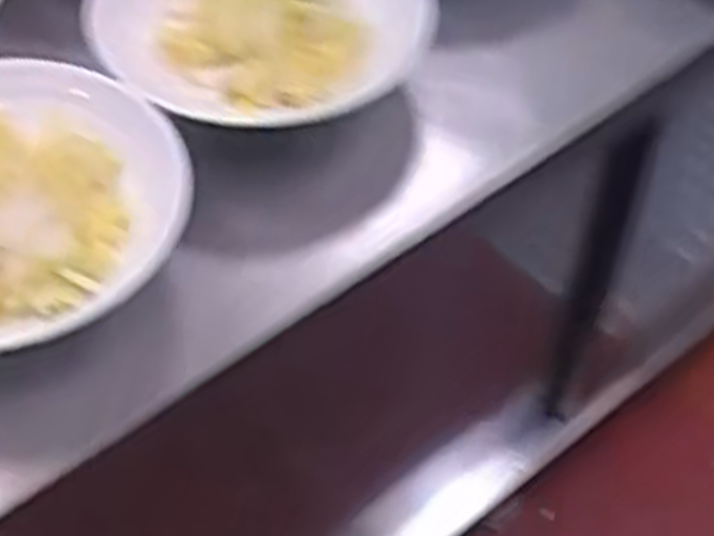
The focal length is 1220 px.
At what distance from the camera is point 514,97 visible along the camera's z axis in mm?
840

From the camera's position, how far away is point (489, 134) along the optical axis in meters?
0.850

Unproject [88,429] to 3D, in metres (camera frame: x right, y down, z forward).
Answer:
(-0.142, 0.085, 0.645)

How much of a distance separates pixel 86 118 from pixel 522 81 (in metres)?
0.299

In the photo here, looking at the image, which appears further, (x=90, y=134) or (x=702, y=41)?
(x=702, y=41)

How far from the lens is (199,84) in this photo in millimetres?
812

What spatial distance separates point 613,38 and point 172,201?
35.9 cm

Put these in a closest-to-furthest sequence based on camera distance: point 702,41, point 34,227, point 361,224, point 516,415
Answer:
point 34,227 → point 361,224 → point 702,41 → point 516,415

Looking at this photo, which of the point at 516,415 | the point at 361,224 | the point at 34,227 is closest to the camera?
the point at 34,227

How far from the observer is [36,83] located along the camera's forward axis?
2.512ft

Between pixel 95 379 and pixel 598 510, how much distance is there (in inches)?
42.55

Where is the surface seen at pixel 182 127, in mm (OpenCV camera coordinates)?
(-106, -85, 743)

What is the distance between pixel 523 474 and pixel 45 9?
80.5 centimetres

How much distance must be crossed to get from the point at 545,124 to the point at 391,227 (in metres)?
0.141

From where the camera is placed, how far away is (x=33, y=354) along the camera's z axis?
0.639m

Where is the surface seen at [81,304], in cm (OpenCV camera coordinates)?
(-15.0, 2.0, 66.4)

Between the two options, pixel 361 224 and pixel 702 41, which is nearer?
pixel 361 224

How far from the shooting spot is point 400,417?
135.4 cm

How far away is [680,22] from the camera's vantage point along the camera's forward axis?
913mm

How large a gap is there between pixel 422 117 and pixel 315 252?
0.145 meters

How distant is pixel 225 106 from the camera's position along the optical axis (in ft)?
2.585

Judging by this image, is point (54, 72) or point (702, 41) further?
point (702, 41)

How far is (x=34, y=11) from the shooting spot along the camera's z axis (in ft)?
2.974
